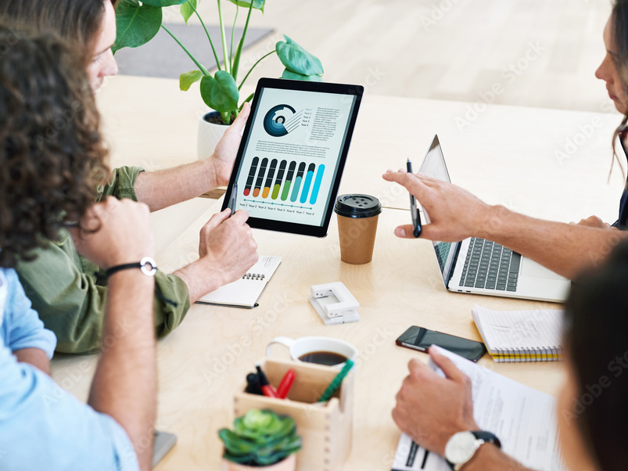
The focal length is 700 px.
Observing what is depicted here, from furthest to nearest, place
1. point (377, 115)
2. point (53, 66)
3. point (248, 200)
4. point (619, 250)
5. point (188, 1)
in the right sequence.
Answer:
point (377, 115), point (188, 1), point (248, 200), point (53, 66), point (619, 250)

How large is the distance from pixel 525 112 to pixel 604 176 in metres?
0.63

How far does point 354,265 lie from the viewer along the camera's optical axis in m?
1.50

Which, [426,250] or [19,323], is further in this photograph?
[426,250]

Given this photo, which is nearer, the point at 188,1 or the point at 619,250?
the point at 619,250

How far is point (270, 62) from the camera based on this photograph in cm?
495

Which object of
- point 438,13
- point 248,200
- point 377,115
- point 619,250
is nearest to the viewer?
point 619,250

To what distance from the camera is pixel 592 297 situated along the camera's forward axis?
54cm

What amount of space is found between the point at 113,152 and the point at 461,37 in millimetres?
4329

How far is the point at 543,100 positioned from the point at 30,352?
4040 millimetres

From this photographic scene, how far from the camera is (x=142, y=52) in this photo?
519 centimetres

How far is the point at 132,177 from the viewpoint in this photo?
5.79 ft

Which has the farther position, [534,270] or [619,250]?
[534,270]

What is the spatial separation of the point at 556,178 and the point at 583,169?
12cm

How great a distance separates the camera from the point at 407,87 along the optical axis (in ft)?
15.4

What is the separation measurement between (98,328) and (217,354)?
0.21 m

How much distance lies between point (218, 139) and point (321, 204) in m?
0.62

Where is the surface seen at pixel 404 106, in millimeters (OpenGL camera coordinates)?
(339, 481, -2630)

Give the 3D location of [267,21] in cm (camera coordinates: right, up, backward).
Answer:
(-42, 190, -620)

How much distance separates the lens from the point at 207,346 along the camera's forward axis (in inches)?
47.5

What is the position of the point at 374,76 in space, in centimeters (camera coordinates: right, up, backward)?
(42, 111, -490)

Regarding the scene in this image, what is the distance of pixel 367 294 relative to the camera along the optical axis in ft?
4.54

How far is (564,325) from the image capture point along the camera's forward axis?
587 mm
